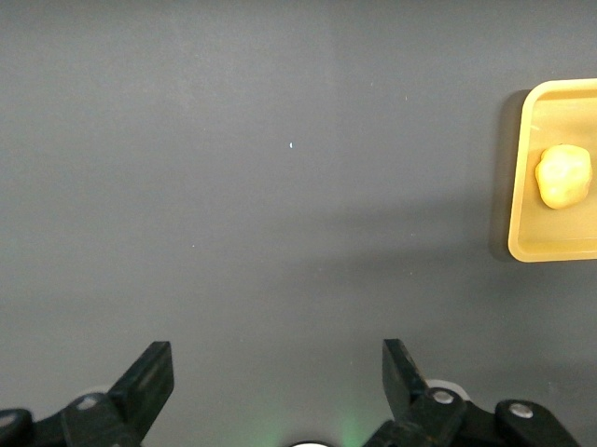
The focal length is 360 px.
**Question:** Give me the range from the camera to pixel column 531, row 368.
**Answer:** 0.636 m.

**Question:** Which is further into the scene, pixel column 92, row 20 or pixel column 555, row 241?
**Answer:** Pixel column 555, row 241.

**Question:** From the camera's point of view, is pixel column 493, row 345 more than 0.29 m away? True or false?
**Answer:** True.

**Question:** In terms of distance to the camera, which is greater: pixel column 340, row 122 or pixel column 104, row 350?
**Answer:** Pixel column 104, row 350.

